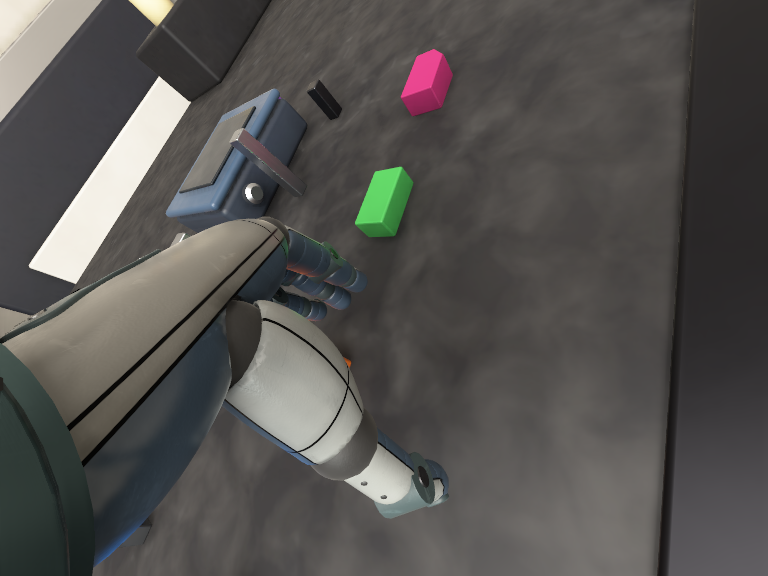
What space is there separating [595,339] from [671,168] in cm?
10.3

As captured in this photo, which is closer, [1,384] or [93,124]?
[1,384]

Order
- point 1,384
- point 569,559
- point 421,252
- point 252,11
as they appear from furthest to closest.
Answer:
point 252,11
point 421,252
point 569,559
point 1,384

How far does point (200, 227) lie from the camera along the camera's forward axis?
45.1 centimetres

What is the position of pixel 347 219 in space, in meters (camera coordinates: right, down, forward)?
(-0.035, -0.066, 0.322)

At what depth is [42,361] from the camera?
50 millimetres

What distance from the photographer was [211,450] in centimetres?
29.0

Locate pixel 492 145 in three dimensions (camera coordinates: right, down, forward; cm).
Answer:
(8.4, -11.0, 25.9)

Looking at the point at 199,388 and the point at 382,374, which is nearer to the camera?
the point at 199,388

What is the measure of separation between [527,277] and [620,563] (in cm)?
13.2

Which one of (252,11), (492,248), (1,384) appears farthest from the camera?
(252,11)

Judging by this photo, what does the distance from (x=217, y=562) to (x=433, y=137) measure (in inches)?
14.68

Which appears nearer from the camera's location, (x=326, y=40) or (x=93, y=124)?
(x=326, y=40)

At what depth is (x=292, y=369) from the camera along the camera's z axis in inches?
3.14

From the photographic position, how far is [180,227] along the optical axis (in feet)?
1.919

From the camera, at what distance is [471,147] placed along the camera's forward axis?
270 millimetres

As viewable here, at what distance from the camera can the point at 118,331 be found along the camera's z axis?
0.057 m

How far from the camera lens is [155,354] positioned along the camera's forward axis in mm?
57

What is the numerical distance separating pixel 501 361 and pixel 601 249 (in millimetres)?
81

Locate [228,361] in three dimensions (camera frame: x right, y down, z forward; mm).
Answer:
(-33, 16, 71)

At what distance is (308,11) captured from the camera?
0.719 meters

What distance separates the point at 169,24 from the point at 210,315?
1.067m

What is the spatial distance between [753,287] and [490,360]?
0.371 ft
